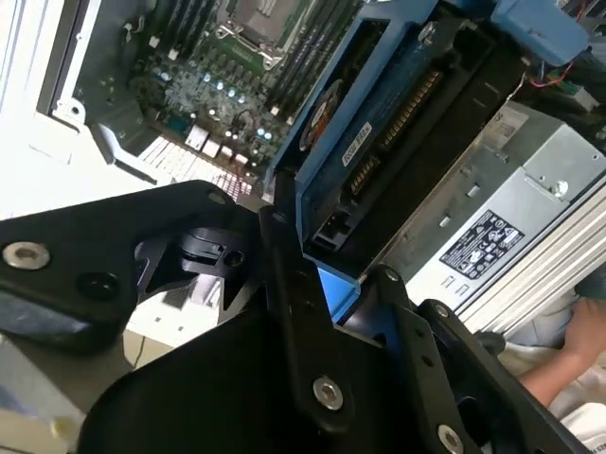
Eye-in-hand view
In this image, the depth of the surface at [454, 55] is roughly 9.9 centimeters.
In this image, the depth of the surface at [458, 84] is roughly 10.1 centimeters.
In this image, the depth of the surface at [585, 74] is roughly 32.7 centimeters.
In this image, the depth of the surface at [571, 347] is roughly 80.3 centimeters.
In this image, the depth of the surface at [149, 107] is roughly 40.3 centimeters.
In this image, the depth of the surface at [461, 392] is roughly 9.8 centimeters.
